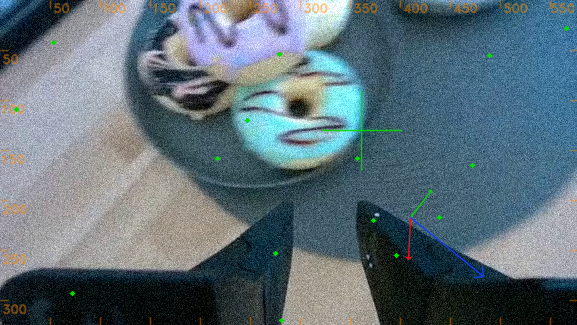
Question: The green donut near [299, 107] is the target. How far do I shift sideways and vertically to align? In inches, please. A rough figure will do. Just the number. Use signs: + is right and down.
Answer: (+0, -1)

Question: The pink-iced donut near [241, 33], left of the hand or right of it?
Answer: left

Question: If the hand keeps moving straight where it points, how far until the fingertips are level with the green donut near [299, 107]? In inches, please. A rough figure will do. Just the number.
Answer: 4

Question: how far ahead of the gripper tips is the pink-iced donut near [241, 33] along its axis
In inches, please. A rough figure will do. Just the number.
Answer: 3

